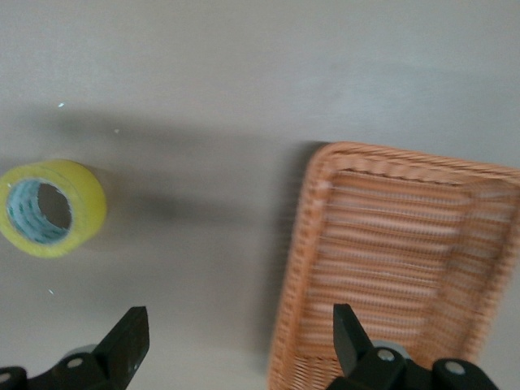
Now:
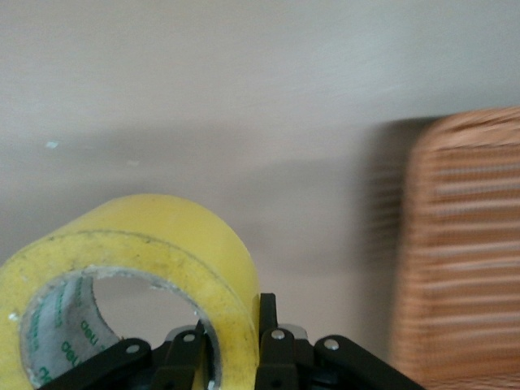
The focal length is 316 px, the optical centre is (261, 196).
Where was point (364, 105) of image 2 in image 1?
[293, 123]
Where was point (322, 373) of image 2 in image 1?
on the gripper
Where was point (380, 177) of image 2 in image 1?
[298, 180]
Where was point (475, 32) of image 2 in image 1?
[382, 88]
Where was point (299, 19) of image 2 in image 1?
[254, 53]
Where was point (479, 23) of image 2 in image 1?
[386, 82]
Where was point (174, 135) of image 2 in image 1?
[151, 116]
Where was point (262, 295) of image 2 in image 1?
on the gripper
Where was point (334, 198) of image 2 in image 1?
[260, 188]
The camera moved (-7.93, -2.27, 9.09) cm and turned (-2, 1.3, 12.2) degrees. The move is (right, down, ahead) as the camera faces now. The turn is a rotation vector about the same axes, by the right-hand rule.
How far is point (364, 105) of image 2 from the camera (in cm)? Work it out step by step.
Same point in image 1: (293, 123)
Lens distortion: small
With the camera's turn undone = (293, 123) rotated by (2, -1.3, -12.2) degrees = (269, 107)
Parallax in x = 269 − 364 = -95 px
Pixels from centre = 269 − 261 = 8 px
Depth = (focal length × move right − pixels from centre × move ahead) ÷ parallax = (316 × (-7.93) − 8 × 9.09) ÷ (-95) = (-2505.88 − 72.72) ÷ (-95) = -2578.6 ÷ (-95) = 27.1 cm
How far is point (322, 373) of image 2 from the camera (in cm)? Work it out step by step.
Same point in image 1: it moves with the camera, so can't triangulate
Depth ≈ 10.5 cm
